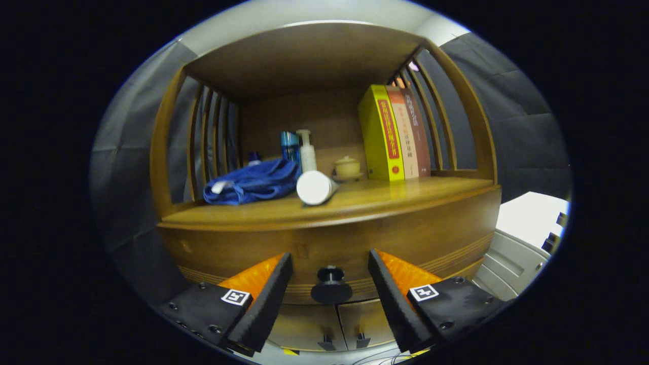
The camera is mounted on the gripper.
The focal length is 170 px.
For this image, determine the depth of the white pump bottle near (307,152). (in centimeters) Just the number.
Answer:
48.1
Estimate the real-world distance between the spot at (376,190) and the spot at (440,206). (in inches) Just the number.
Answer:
4.3
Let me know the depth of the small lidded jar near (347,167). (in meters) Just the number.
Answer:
0.457
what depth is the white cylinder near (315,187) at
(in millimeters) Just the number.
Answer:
193
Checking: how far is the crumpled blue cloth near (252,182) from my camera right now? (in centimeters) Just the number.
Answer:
27.1
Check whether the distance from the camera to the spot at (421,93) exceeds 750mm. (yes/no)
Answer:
No.
